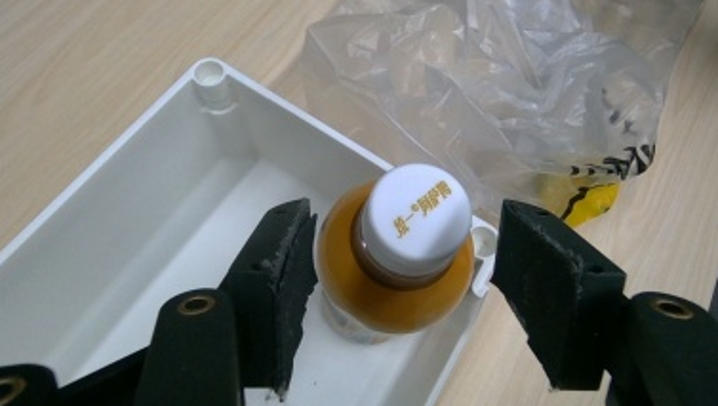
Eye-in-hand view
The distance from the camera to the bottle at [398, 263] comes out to 11.4 centimetres.
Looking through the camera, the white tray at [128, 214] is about 24.1 centimetres away.
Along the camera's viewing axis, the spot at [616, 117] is 26.6 centimetres out.
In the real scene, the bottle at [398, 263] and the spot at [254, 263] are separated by 4.9 centimetres, point to point.
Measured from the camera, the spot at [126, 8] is 34.2 centimetres away.
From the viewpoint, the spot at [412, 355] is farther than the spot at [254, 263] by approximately 18.1 centimetres.
